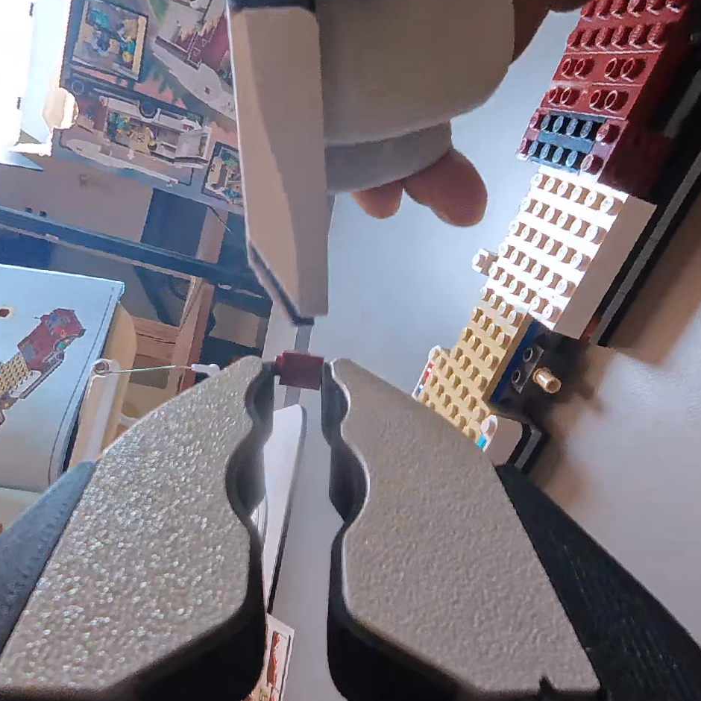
Depth to the surface at x=606, y=386, please. Measure in centimeters.
18.4 centimetres
In the actual world, the surface at x=561, y=683 is how far from the surface at x=101, y=627? Measure in centimeters.
5.1 centimetres
Please report the distance between the lens and the surface at x=64, y=409. Measure in centimeters.
42.6 centimetres
Which is the closer of the two, the surface at x=193, y=220 or the surface at x=453, y=185?
The surface at x=453, y=185
Need depth of the surface at x=561, y=683 from the camera. Measure in centimeters.
6.3 centimetres
